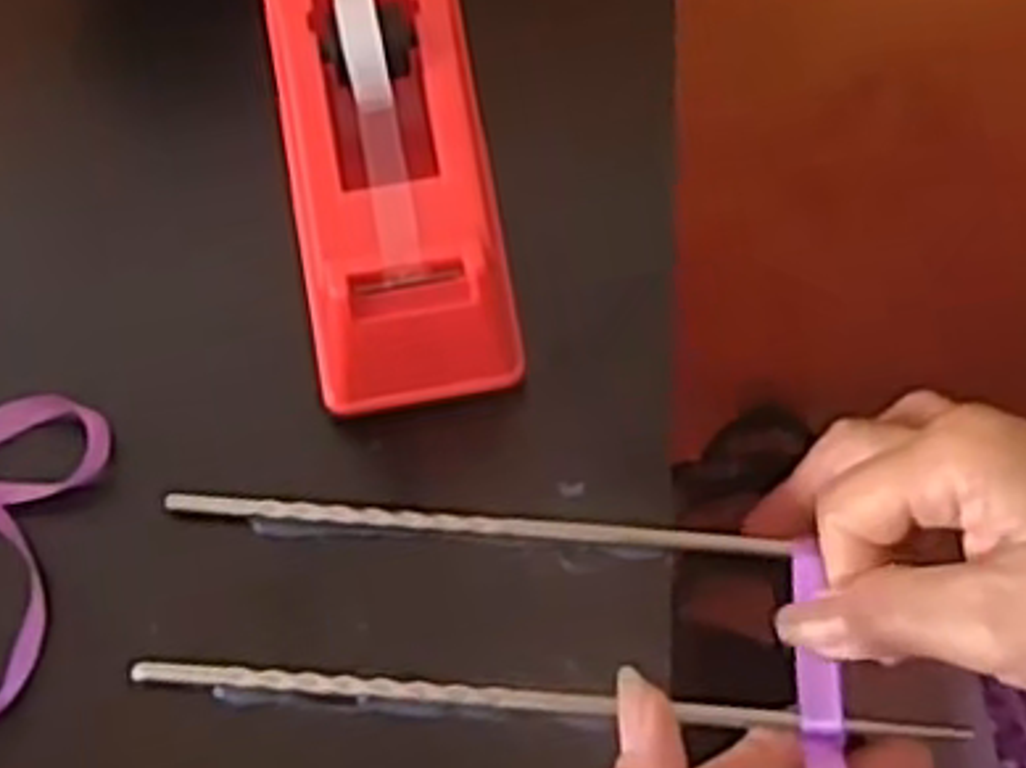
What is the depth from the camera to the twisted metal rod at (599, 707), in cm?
40.7
